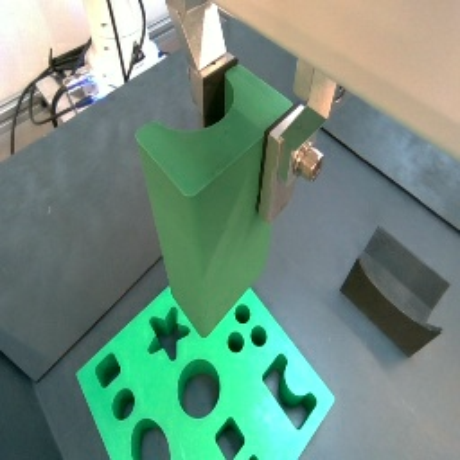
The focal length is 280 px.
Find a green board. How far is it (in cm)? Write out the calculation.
Location: (137, 385)
Edge pixels: (78, 373), (317, 373)
Apparent span = 317 − 78 = 239 px
Actual span ≈ 29.9 cm
Depth = focal length × actual span / apparent span = 280 × 29.9 / 239 = 35.0 cm
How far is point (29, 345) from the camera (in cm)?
37.1
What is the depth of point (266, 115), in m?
0.127
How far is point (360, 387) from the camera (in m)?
0.393
